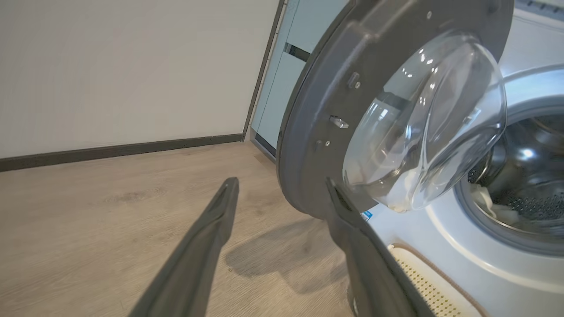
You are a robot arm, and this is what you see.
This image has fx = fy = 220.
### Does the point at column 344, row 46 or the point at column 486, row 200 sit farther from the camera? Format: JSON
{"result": "point at column 486, row 200"}

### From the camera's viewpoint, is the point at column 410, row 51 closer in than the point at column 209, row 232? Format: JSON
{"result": false}

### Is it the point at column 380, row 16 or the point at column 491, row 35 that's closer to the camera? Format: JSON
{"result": "point at column 380, row 16"}

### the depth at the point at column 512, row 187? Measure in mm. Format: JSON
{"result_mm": 695}

